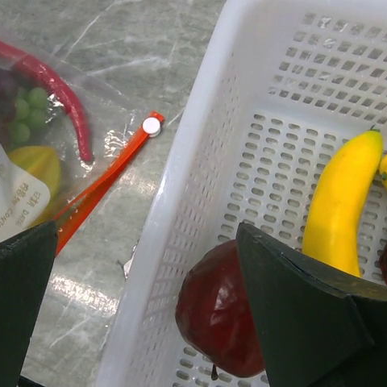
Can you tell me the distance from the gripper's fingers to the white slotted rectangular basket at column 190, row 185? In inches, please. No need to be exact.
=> 2 inches
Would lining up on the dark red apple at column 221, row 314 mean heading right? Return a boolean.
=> true
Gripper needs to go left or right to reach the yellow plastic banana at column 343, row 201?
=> right
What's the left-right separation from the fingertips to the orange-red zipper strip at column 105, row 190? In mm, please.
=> left 42 millimeters
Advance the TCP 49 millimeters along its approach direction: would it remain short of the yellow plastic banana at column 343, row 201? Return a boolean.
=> true
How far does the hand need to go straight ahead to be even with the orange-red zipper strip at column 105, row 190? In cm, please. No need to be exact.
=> 10 centimeters
